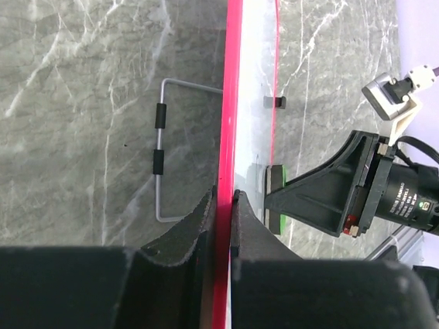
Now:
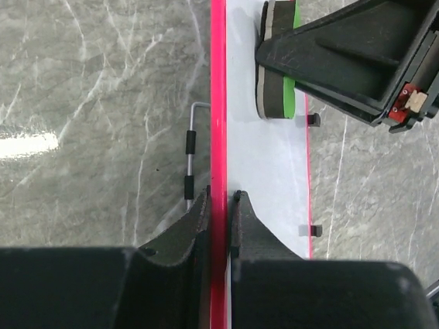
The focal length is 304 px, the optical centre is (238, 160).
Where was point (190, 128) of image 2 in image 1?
[161, 102]
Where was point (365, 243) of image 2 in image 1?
hidden
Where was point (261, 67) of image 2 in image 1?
moved
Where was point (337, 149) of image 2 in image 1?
[299, 124]
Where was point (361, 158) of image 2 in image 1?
[319, 133]
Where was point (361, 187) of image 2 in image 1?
[320, 161]
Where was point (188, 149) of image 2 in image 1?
[158, 124]
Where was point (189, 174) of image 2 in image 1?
[158, 149]
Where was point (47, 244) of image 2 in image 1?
[3, 230]
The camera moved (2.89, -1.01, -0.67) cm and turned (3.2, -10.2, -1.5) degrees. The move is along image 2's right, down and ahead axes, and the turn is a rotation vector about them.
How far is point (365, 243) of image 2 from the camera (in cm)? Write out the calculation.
In image 1: hidden, so can't triangulate
Depth ≈ 48.9 cm
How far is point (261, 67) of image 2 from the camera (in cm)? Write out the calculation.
In image 1: it moved, so can't triangulate
Depth ≈ 18.4 cm
